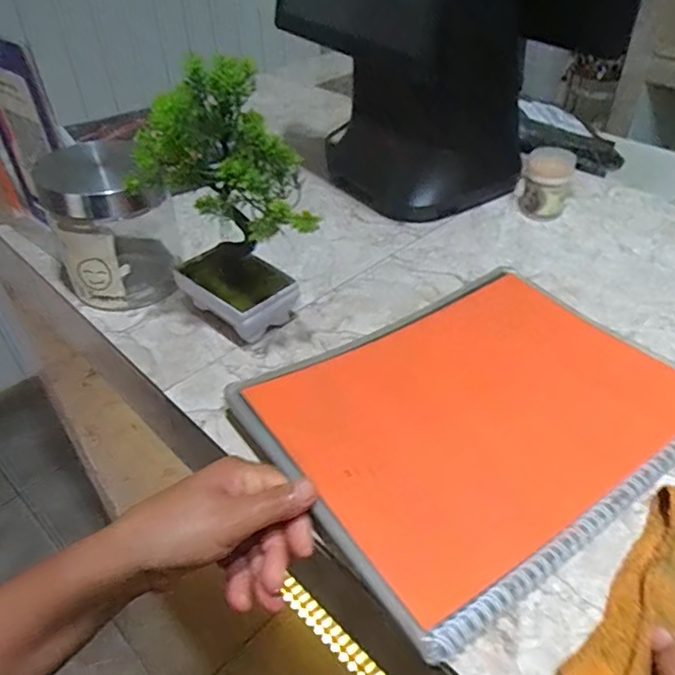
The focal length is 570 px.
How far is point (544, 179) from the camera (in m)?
0.62
